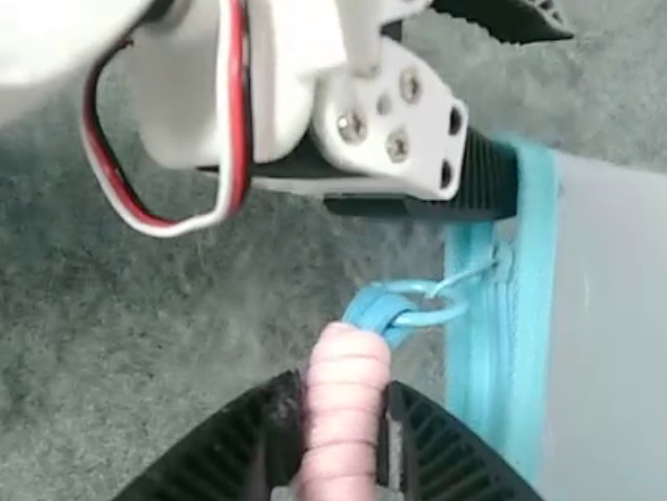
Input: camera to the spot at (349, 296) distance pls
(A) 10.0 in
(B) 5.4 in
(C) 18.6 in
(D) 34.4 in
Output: (A)
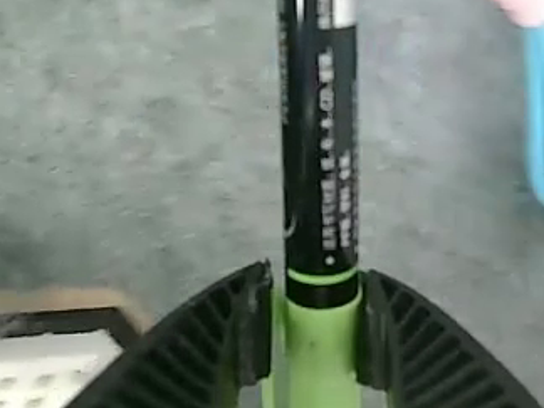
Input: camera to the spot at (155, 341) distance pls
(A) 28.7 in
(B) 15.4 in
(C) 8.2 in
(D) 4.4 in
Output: (D)
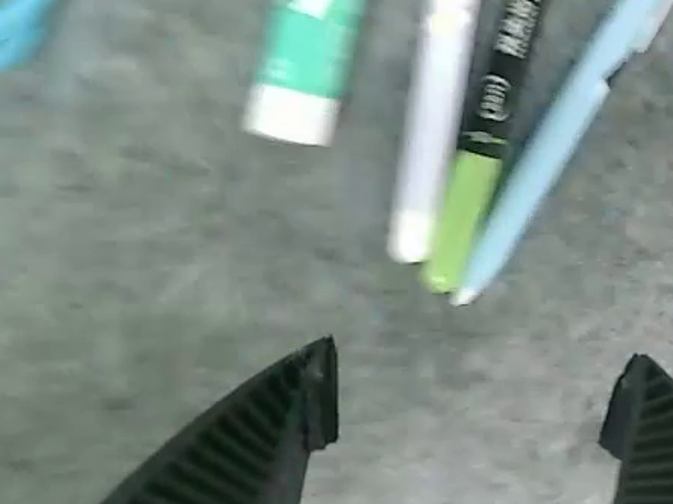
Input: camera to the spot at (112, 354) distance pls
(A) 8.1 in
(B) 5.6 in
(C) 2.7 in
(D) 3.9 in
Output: (A)
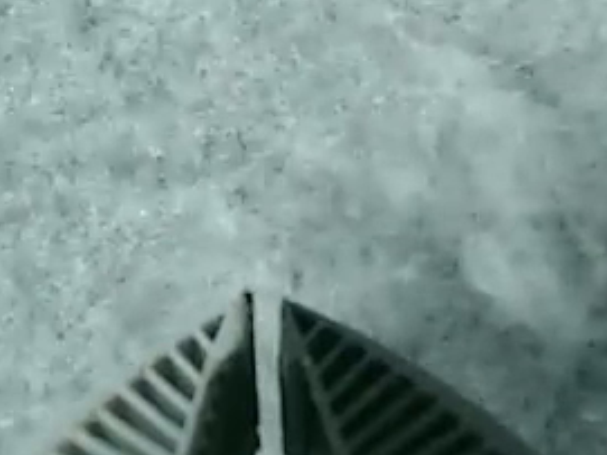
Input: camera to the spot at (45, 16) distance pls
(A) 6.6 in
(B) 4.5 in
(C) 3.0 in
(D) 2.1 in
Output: (A)
